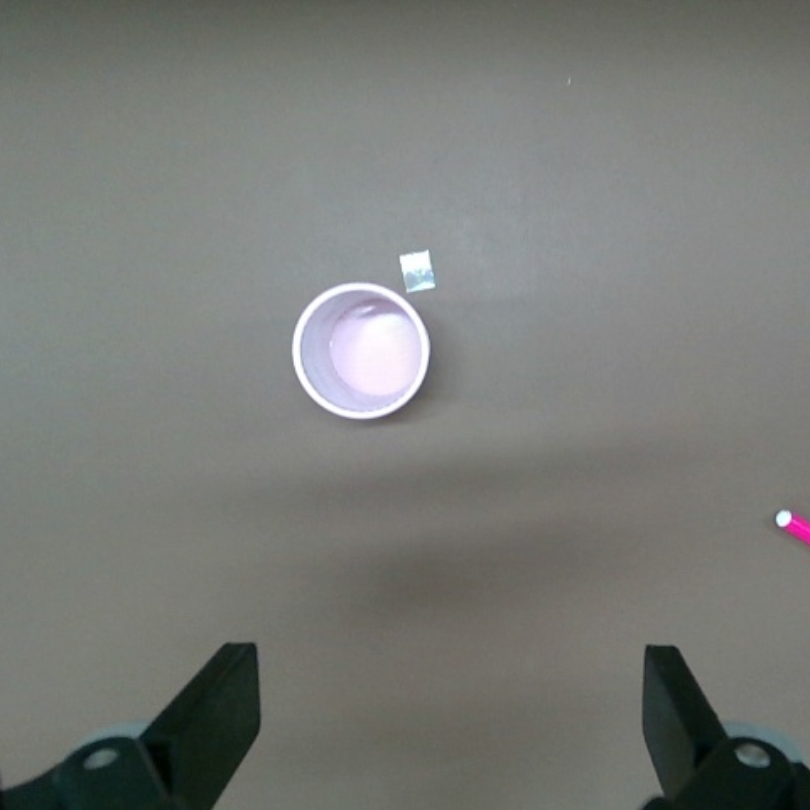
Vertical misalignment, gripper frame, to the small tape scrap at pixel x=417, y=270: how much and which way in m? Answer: up by 0.144 m
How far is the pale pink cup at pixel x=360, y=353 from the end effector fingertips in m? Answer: 0.391 m
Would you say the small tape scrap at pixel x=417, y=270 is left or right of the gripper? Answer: left
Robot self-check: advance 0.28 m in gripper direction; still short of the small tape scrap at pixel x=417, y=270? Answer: yes
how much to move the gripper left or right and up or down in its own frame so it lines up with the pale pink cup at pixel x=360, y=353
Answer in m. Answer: left by 0.098 m / up by 0.077 m
